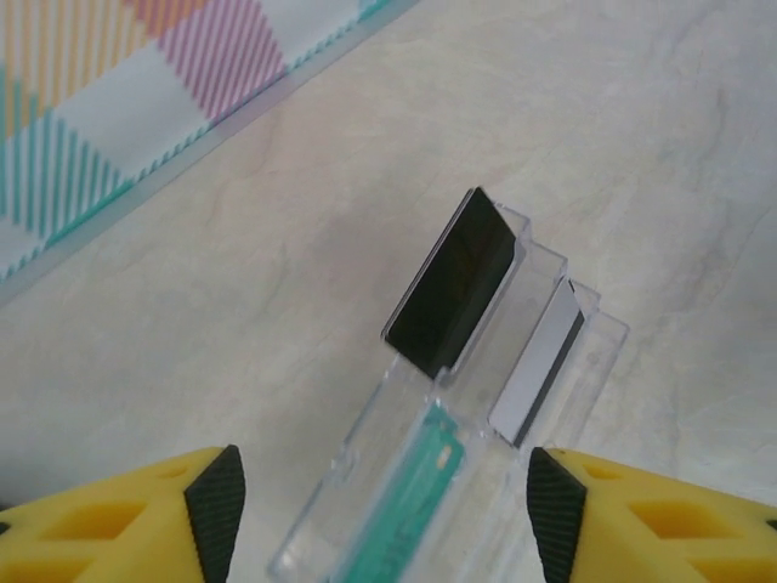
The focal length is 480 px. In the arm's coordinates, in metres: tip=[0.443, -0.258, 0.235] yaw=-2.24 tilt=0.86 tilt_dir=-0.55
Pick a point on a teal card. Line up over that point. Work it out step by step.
Teal card: at (407, 509)
Spot straight below the gripper: (424, 482)
Offset right in the picture ≈ -0.008 m
Offset up in the picture ≈ -0.010 m
Picture right, in the arm's axes = (cos(yaw), sin(yaw)) = (cos(-2.24), sin(-2.24)) = (-0.620, -0.784)
Picture up, in the arm's axes = (-sin(yaw), cos(yaw)) = (0.784, -0.620)
Move = offset right × picture right + offset up × picture up = -0.008 × (-0.620, -0.784) + (-0.010) × (0.784, -0.620) = (-0.003, 0.012) m
Goal = tip + move = (0.443, -0.258) + (-0.003, 0.012) = (0.440, -0.246) m
Length of the move = √((-0.003)² + 0.012²) = 0.012 m
Already lined up (within 0.02 m)? 0.012 < 0.02, so yes
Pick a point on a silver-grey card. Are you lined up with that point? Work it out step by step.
Silver-grey card: at (540, 364)
Spot straight below the gripper: (424, 482)
Offset right in the picture ≈ 0.061 m
Offset up in the picture ≈ 0.056 m
Picture right, in the arm's axes = (cos(yaw), sin(yaw)) = (cos(-2.24), sin(-2.24)) = (-0.620, -0.784)
Picture up, in the arm's axes = (-sin(yaw), cos(yaw)) = (0.784, -0.620)
Move = offset right × picture right + offset up × picture up = 0.061 × (-0.620, -0.784) + 0.056 × (0.784, -0.620) = (0.006, -0.083) m
Goal = tip + move = (0.443, -0.258) + (0.006, -0.083) = (0.449, -0.341) m
Length of the move = √(0.006² + (-0.083)²) = 0.083 m
Lined up (within 0.02 m)? 0.083 ≥ 0.02, so no
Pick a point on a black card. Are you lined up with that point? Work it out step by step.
Black card: at (457, 286)
Spot straight below the gripper: (424, 482)
Offset right in the picture ≈ 0.020 m
Offset up in the picture ≈ 0.086 m
Picture right, in the arm's axes = (cos(yaw), sin(yaw)) = (cos(-2.24), sin(-2.24)) = (-0.620, -0.784)
Picture up, in the arm's axes = (-sin(yaw), cos(yaw)) = (0.784, -0.620)
Move = offset right × picture right + offset up × picture up = 0.020 × (-0.620, -0.784) + 0.086 × (0.784, -0.620) = (0.055, -0.069) m
Goal = tip + move = (0.443, -0.258) + (0.055, -0.069) = (0.498, -0.327) m
Length of the move = √(0.055² + (-0.069)²) = 0.088 m
Lined up (within 0.02 m)? 0.088 ≥ 0.02, so no
